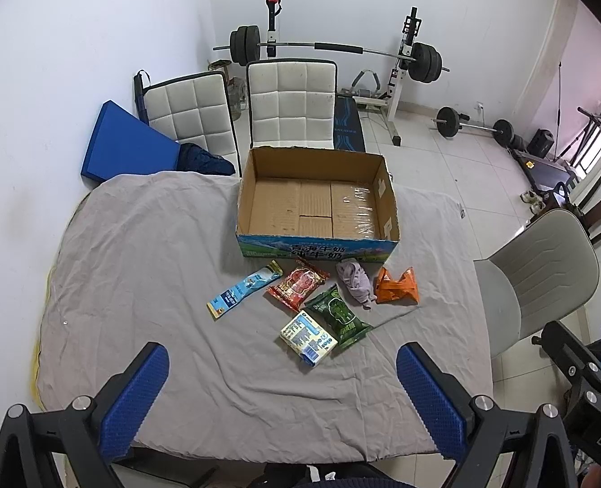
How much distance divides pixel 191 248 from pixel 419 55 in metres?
1.824

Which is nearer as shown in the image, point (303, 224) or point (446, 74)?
point (303, 224)

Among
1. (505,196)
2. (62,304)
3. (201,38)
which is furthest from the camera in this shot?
(505,196)

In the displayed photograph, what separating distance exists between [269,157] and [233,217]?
0.174 meters

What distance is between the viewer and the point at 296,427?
17.22 inches

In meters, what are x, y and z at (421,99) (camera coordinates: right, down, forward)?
(1.096, -1.298, 2.061)

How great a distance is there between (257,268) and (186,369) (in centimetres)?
26.7

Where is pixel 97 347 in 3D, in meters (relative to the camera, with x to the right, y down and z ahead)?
(-0.459, 0.231, 0.471)

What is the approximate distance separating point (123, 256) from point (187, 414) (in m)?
0.411

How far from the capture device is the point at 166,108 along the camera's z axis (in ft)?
2.954

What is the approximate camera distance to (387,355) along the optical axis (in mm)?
519

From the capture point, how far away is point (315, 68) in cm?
92.8

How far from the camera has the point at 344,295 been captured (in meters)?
0.579

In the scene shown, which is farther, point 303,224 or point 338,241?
point 303,224

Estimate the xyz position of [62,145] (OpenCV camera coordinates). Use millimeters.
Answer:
(-703, -315, 558)

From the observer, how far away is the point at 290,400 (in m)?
0.466

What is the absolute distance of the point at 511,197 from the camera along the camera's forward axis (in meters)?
1.788

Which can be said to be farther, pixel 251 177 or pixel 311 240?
pixel 251 177

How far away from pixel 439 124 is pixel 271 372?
7.825 feet

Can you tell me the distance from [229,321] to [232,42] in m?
1.630

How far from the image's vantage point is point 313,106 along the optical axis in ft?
3.464

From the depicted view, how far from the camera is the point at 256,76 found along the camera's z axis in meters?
0.935

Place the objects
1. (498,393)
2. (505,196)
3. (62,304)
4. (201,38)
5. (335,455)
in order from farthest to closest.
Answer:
1. (505,196)
2. (201,38)
3. (498,393)
4. (62,304)
5. (335,455)
